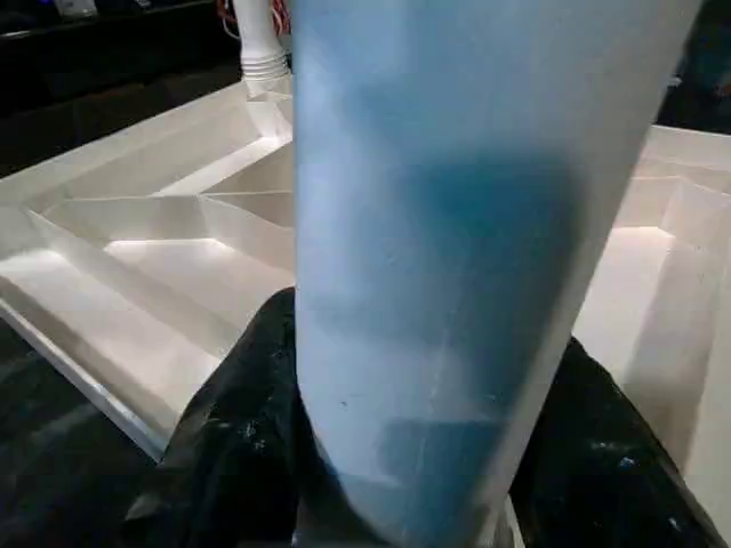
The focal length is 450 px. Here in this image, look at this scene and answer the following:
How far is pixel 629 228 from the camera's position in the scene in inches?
11.42

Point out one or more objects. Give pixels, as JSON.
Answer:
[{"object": "leg", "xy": [457, 252]}]

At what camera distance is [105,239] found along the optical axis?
0.34 m

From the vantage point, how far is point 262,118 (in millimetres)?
439

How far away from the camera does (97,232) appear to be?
0.34m
